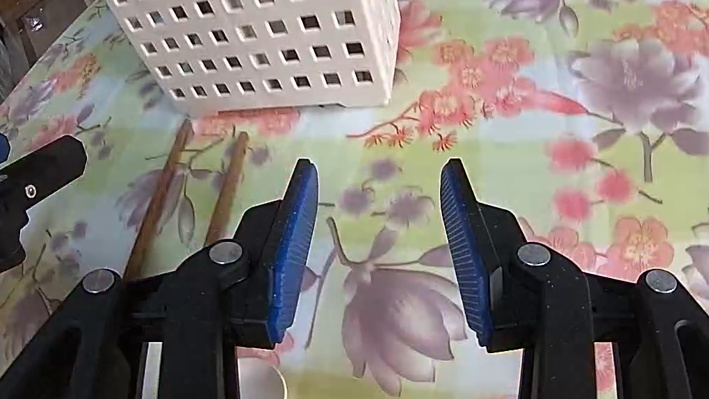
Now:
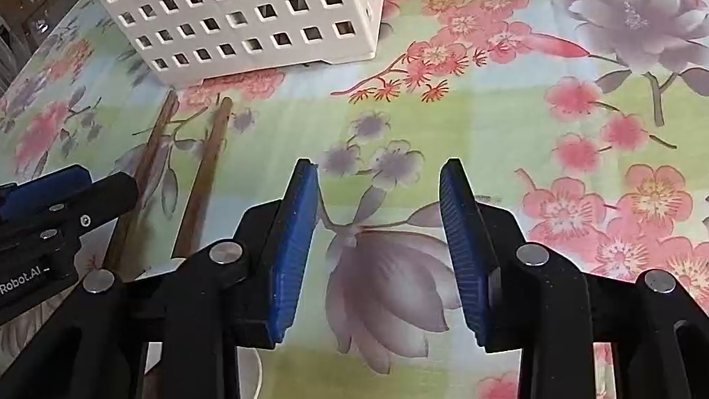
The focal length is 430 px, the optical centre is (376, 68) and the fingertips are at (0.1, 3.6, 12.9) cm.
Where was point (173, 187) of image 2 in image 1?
[190, 216]
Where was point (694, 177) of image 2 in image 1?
[677, 230]
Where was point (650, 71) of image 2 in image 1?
[643, 131]
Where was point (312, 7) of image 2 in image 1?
[334, 55]
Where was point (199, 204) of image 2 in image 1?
[217, 234]
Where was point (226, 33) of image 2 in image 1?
[247, 71]
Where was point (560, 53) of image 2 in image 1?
[561, 109]
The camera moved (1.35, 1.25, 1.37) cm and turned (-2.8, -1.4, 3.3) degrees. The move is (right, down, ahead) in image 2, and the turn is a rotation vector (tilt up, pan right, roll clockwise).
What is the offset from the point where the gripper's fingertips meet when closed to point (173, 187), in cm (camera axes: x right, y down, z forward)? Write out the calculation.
Same point in image 1: (190, 216)
Lens distortion: large, but it mostly cancels out here
With the camera's turn undone = (190, 216) rotated by (2.8, 1.4, -3.3) degrees = (213, 201)
Disparity in x = 213 - 173 = 40 px
Pixels from centre = 213 - 376 = -163 px
Depth = (focal length * move right - pixels from centre * move ahead) / disparity = (430 * 1.35 - (-163) * 1.37) / 40 = (580.5 - (-223.31)) / 40 = 803.81 / 40 = 20.1 cm
Right of the camera ~ -10.7 cm
Down from the camera ~ 6.2 cm
From the fingertips = (right, down, depth) - fingertips = (-10.7, 6.2, 20.1) - (0.1, 3.6, 12.9) = (-10.8, 2.6, 7.2) cm
Between the fingers? no
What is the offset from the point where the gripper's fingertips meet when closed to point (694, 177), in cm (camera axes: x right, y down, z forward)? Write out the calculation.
Same point in image 1: (677, 230)
Lens distortion: too large to triangulate
Estimated depth ~ 12.2 cm
Right of the camera ~ 11.7 cm
Down from the camera ~ 4.0 cm
From the fingertips = (right, down, depth) - fingertips = (11.7, 4.0, 12.2) - (0.1, 3.6, 12.9) = (11.6, 0.4, -0.7) cm
Between the fingers? no
